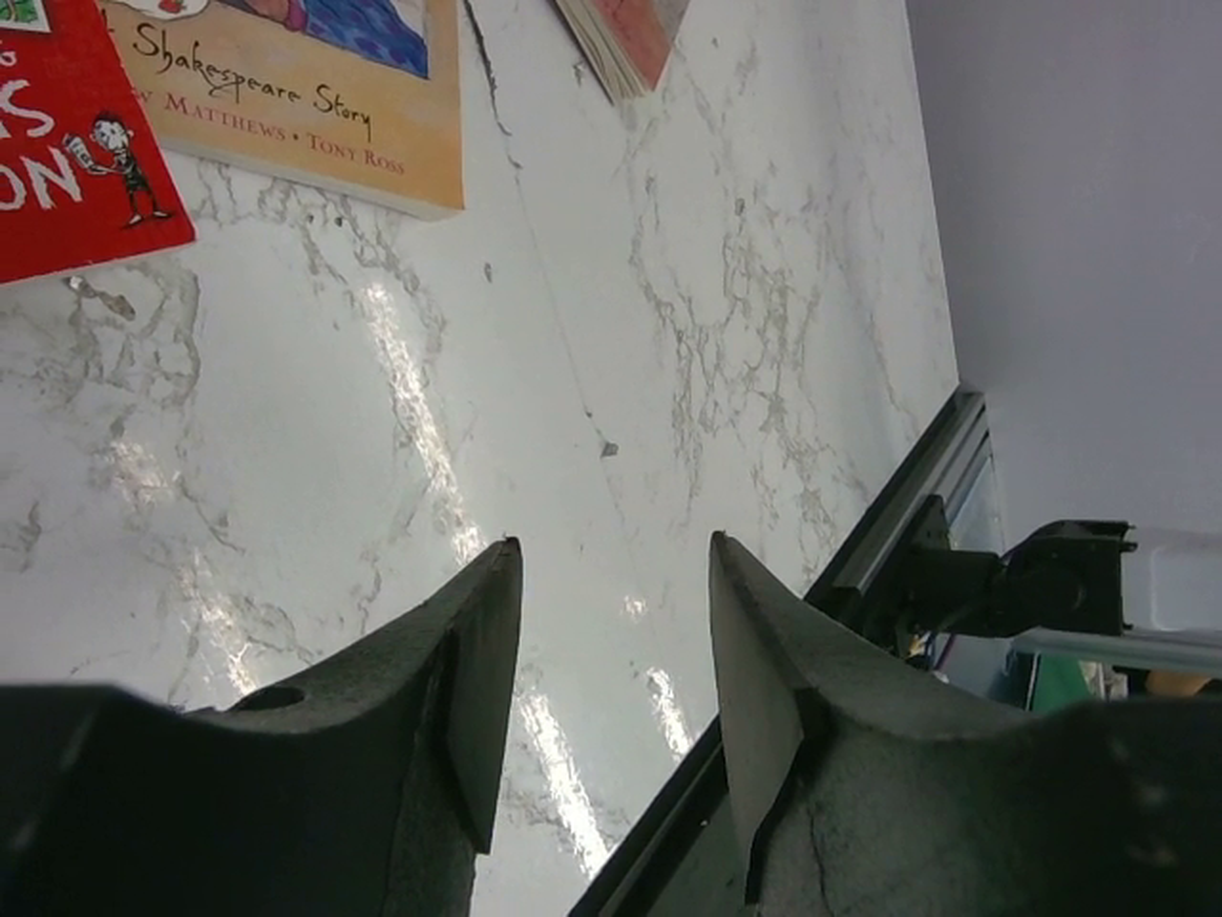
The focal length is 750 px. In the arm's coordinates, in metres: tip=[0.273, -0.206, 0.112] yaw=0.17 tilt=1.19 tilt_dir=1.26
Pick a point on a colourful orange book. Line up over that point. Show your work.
Colourful orange book: pixel (329, 94)
Spot straight below the gripper: (344, 547)
Error right in the image ≈ -0.018 m
Error up in the image ≈ 0.125 m
Image right, in the arm's axes = (cos(yaw), sin(yaw)) = (cos(0.17), sin(0.17)) = (0.986, 0.169)
Image up, in the arm's axes = (-sin(yaw), cos(yaw)) = (-0.169, 0.986)
Move = error right × image right + error up × image up = -0.018 × (0.986, 0.169) + 0.125 × (-0.169, 0.986) = (-0.039, 0.120) m
Goal = tip + move = (0.273, -0.206) + (-0.039, 0.120) = (0.234, -0.086) m
Length of the move = √((-0.039)² + 0.120²) = 0.126 m
Lined up before moving (within 0.02 m)? 0.126 ≥ 0.02, so no
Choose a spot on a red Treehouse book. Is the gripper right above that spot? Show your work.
Red Treehouse book: pixel (86, 186)
Spot straight below the gripper: (344, 547)
Error right in the image ≈ -0.076 m
Error up in the image ≈ 0.073 m
Image right, in the arm's axes = (cos(yaw), sin(yaw)) = (cos(0.17), sin(0.17)) = (0.986, 0.169)
Image up, in the arm's axes = (-sin(yaw), cos(yaw)) = (-0.169, 0.986)
Move = error right × image right + error up × image up = -0.076 × (0.986, 0.169) + 0.073 × (-0.169, 0.986) = (-0.087, 0.059) m
Goal = tip + move = (0.273, -0.206) + (-0.087, 0.059) = (0.186, -0.147) m
Length of the move = √((-0.087)² + 0.059²) = 0.105 m
Lined up (within 0.02 m)? 0.105 ≥ 0.02, so no
